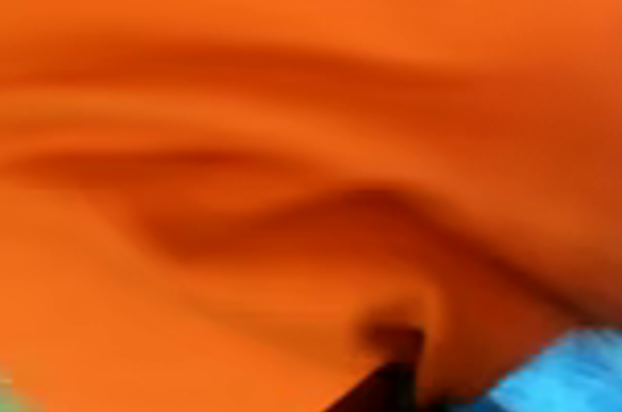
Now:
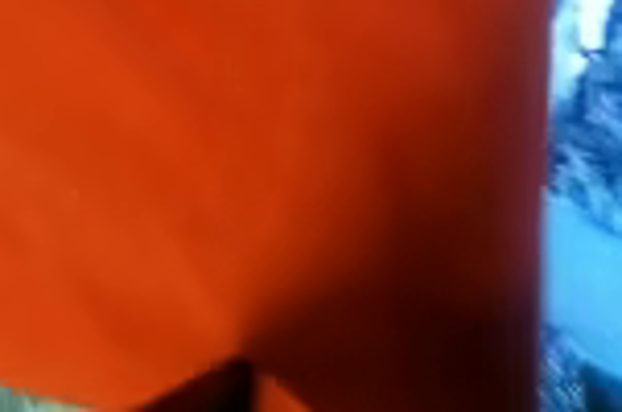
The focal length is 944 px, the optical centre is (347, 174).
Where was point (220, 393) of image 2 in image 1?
on the gripper
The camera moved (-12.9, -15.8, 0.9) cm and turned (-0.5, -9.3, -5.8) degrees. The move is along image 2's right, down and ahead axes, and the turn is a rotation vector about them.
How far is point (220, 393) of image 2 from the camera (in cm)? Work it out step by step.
Match in image 1: it moves with the camera, so can't triangulate
Depth by eye ≈ 14.0 cm
